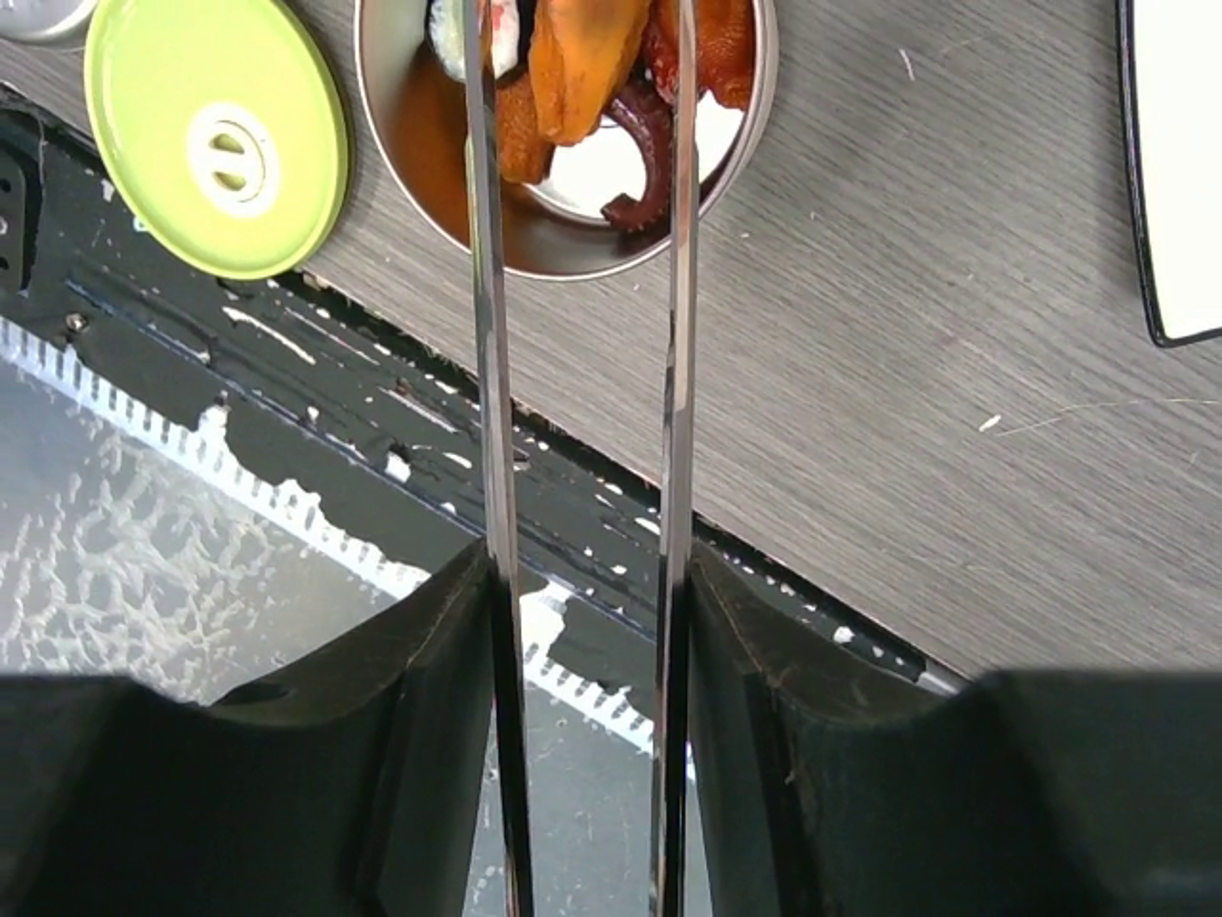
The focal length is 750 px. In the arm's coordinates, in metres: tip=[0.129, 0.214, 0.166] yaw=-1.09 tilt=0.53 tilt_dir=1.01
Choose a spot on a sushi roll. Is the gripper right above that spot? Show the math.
Sushi roll: pixel (443, 39)
Going straight down, the gripper lands at: (712, 353)
Offset right in the picture ~ -0.084 m
Offset up in the picture ~ 0.105 m
Picture right, in the arm's axes = (cos(yaw), sin(yaw)) = (cos(-1.09), sin(-1.09)) = (0.462, -0.887)
Picture up, in the arm's axes = (-sin(yaw), cos(yaw)) = (0.887, 0.462)
Move = offset right * picture right + offset up * picture up = -0.084 * (0.462, -0.887) + 0.105 * (0.887, 0.462) = (0.054, 0.123) m
Target = tip + move = (0.129, 0.214) + (0.054, 0.123) = (0.183, 0.337) m
Length of the move = sqrt(0.054**2 + 0.123**2) = 0.134 m
Lined up (within 0.02 m)? 0.134 >= 0.02, so no
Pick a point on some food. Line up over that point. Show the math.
Food: pixel (579, 65)
Going straight down, the gripper lands at: (712, 353)
Offset right in the picture ~ -0.037 m
Offset up in the picture ~ 0.096 m
Picture right, in the arm's axes = (cos(yaw), sin(yaw)) = (cos(-1.09), sin(-1.09)) = (0.462, -0.887)
Picture up, in the arm's axes = (-sin(yaw), cos(yaw)) = (0.887, 0.462)
Move = offset right * picture right + offset up * picture up = -0.037 * (0.462, -0.887) + 0.096 * (0.887, 0.462) = (0.068, 0.077) m
Target = tip + move = (0.129, 0.214) + (0.068, 0.077) = (0.197, 0.291) m
Length of the move = sqrt(0.068**2 + 0.077**2) = 0.103 m
Lined up before moving (within 0.02 m)? 0.103 >= 0.02, so no
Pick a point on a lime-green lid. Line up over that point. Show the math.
Lime-green lid: pixel (210, 94)
Going straight down, the gripper lands at: (712, 353)
Offset right in the picture ~ -0.197 m
Offset up in the picture ~ 0.092 m
Picture right, in the arm's axes = (cos(yaw), sin(yaw)) = (cos(-1.09), sin(-1.09)) = (0.462, -0.887)
Picture up, in the arm's axes = (-sin(yaw), cos(yaw)) = (0.887, 0.462)
Move = offset right * picture right + offset up * picture up = -0.197 * (0.462, -0.887) + 0.092 * (0.887, 0.462) = (-0.009, 0.217) m
Target = tip + move = (0.129, 0.214) + (-0.009, 0.217) = (0.120, 0.431) m
Length of the move = sqrt((-0.009)**2 + 0.217**2) = 0.217 m
Lined up before moving (within 0.02 m)? 0.217 >= 0.02, so no
